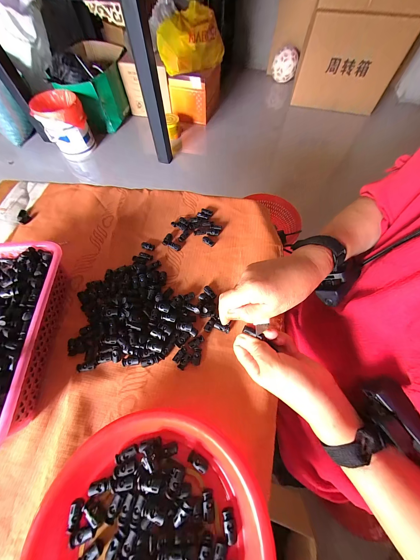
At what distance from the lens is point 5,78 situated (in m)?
1.056

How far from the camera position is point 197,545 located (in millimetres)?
224

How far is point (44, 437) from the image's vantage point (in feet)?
0.958

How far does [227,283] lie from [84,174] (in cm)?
156.0

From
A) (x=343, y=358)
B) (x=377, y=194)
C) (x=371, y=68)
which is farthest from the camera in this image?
(x=371, y=68)

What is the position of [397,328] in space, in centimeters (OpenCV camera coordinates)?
(21.0, 5.5, 22.9)

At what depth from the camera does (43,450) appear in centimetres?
28.4

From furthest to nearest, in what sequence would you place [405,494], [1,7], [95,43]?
[95,43], [1,7], [405,494]

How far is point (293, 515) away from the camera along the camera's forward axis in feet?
1.642

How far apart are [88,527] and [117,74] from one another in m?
1.915

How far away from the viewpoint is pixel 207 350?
337mm

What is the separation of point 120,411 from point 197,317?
181 millimetres

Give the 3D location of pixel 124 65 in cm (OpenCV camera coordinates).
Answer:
(-51.7, -129.0, 123.2)

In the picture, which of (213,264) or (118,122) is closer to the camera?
(213,264)

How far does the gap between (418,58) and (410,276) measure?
2447mm

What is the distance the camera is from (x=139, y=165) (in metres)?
1.469

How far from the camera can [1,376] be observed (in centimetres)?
25.7

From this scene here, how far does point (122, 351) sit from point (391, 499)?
0.352 meters

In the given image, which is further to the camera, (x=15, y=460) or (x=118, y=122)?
(x=118, y=122)

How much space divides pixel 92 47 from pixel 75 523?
226.1 centimetres

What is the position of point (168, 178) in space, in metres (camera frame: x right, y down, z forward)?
(-0.330, -0.809, 1.622)

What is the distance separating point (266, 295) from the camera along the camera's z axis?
242mm
